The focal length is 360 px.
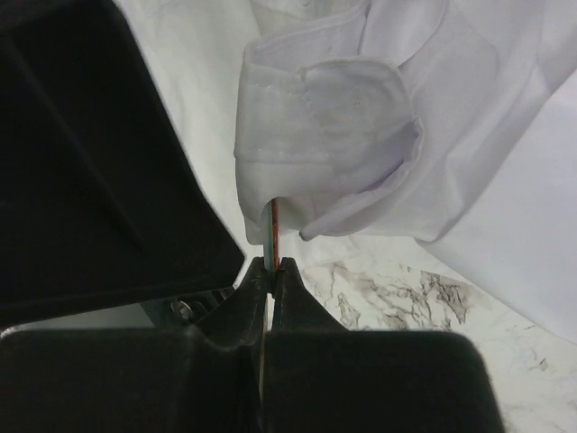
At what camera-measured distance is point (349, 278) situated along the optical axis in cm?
30.3

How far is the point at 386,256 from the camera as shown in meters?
0.28

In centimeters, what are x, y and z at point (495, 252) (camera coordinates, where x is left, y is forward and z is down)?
(-12.7, 21.8, 2.1)

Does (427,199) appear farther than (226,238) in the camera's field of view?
Yes

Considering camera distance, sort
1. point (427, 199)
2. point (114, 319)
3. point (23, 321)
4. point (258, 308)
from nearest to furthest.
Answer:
1. point (23, 321)
2. point (258, 308)
3. point (427, 199)
4. point (114, 319)

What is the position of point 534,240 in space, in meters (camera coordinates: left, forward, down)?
(-0.146, 0.210, 0.013)

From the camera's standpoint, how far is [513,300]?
0.23 meters

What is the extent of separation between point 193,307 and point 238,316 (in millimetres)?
344

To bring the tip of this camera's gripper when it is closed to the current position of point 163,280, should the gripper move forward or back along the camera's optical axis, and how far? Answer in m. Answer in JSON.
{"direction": "back", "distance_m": 0.066}

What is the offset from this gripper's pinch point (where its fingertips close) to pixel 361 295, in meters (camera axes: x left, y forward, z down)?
(-0.068, 0.158, 0.047)

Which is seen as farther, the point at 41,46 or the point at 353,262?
the point at 353,262

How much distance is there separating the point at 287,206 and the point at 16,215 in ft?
0.34

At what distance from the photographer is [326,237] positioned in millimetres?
286

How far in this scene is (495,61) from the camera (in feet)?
0.60

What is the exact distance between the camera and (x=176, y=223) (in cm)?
8.9

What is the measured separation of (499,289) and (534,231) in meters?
0.04

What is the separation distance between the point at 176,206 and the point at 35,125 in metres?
0.04

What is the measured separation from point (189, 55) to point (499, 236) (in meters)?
0.24

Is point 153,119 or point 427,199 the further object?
point 427,199

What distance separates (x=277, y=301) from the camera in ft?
0.31

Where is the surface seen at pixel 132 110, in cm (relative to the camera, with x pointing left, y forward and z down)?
(3.5, 7.9, -2.4)

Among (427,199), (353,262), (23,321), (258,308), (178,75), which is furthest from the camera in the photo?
(353,262)

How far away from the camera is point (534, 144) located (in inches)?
7.59

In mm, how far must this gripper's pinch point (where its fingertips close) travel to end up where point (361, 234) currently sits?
135

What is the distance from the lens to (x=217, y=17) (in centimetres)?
23.1

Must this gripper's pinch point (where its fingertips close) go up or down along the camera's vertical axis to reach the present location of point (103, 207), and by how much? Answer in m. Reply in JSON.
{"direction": "up", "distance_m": 0.022}

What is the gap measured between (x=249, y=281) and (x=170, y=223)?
0.03m
